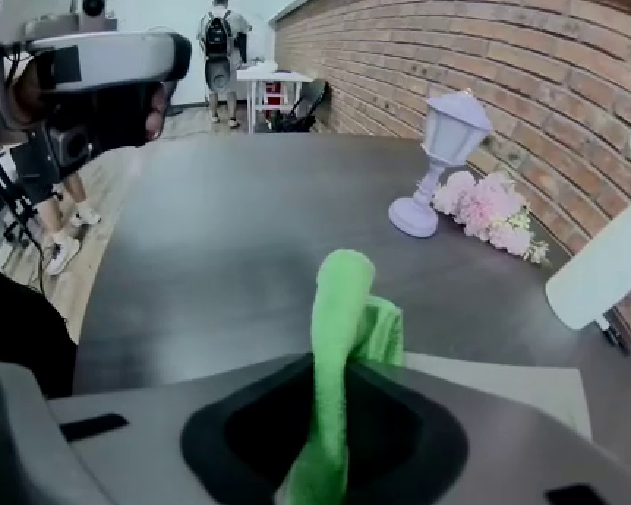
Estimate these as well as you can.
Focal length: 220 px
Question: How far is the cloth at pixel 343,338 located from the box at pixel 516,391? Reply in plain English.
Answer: Approximately 5.7 inches.

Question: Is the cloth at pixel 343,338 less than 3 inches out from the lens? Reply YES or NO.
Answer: NO

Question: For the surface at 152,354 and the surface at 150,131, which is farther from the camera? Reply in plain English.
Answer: The surface at 152,354, it's more distant.

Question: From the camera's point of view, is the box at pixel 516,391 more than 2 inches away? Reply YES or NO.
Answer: YES

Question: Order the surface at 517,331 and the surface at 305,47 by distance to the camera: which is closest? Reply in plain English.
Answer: The surface at 517,331 is the nearer one.

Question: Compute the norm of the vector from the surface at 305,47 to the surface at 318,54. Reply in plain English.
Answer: Straight line: 16.9 inches.

